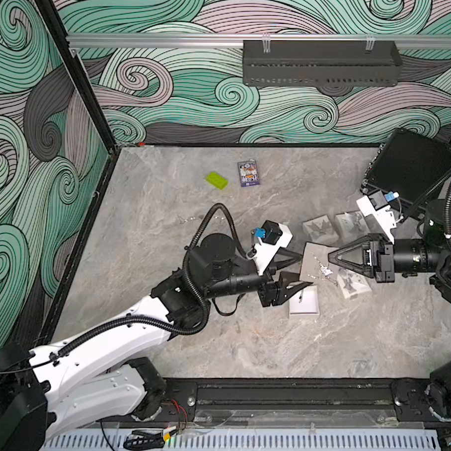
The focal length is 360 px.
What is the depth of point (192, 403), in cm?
74.4
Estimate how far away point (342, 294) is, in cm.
88.9
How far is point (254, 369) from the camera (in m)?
0.792
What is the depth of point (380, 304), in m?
0.888
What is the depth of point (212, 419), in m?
0.729
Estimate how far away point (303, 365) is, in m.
0.799
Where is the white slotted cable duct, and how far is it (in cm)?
(404, 440), 71.3 cm
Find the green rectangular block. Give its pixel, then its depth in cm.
(214, 178), 112.5 cm
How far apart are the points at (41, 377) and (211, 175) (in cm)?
75.7
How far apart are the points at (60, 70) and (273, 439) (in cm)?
103.1
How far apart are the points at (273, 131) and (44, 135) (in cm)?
67.3
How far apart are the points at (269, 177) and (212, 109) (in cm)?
29.0
